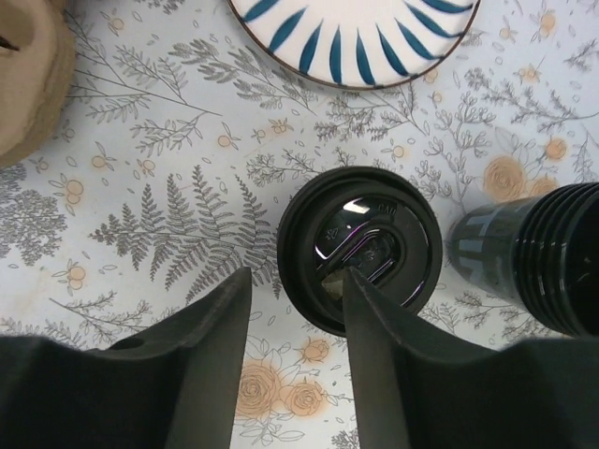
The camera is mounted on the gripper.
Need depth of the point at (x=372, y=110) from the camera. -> 28.6 cm, roughly.
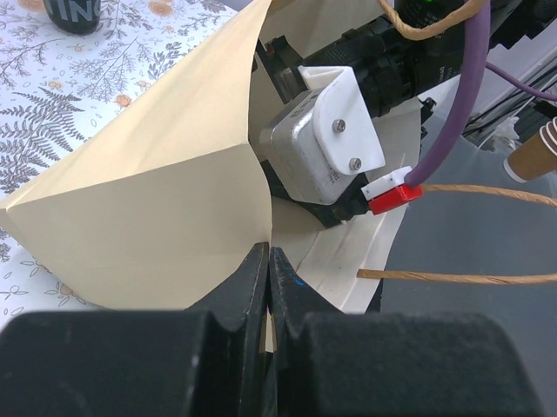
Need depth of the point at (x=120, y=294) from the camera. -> 24.2 cm, roughly.
